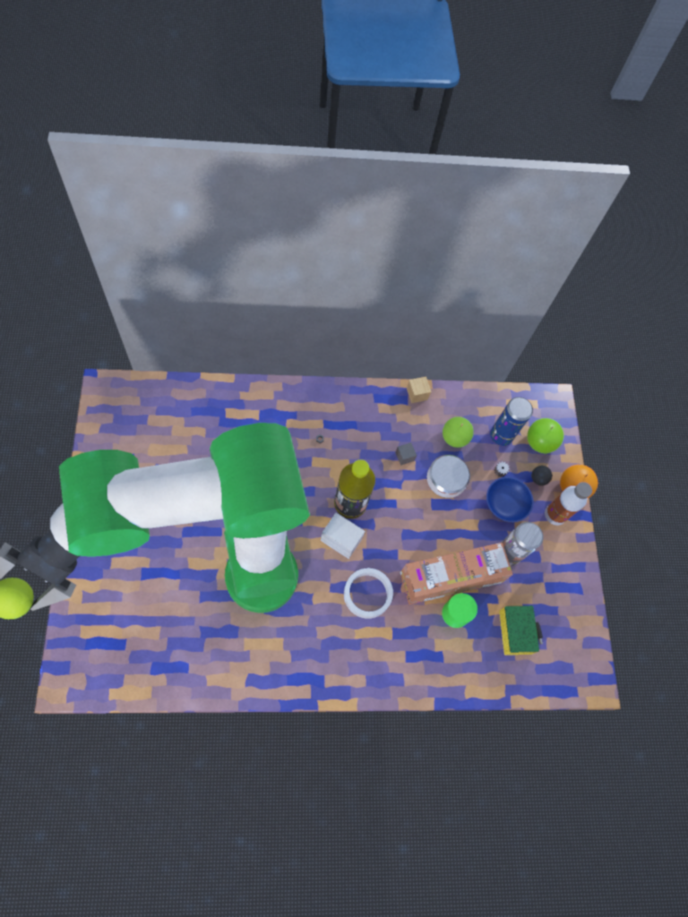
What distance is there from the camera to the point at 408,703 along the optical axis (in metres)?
1.324

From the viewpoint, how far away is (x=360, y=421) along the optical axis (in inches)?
60.54

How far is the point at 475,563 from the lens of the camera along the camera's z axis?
53.64 inches

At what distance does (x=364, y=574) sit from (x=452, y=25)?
277.7 centimetres

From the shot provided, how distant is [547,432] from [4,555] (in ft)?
3.401

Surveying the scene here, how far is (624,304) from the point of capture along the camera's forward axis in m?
2.637

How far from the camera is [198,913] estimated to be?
1797 mm

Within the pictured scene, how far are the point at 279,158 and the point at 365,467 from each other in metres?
0.601

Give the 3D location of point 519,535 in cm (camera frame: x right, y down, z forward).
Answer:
(32.4, 14.2, 132.7)

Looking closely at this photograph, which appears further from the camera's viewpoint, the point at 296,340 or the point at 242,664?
the point at 296,340

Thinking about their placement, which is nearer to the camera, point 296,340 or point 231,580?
point 231,580

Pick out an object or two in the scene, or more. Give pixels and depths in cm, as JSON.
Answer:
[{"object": "sponge", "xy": [519, 629], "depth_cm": 135.3}, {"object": "can", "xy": [511, 421], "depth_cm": 143.7}]

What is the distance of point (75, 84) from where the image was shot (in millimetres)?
2819

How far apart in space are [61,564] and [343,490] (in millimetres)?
516

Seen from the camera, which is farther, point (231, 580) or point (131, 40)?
point (131, 40)

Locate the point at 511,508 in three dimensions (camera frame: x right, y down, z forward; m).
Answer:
(0.346, 0.103, 1.486)

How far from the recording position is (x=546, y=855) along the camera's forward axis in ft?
6.284

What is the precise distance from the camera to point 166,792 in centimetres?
189.5
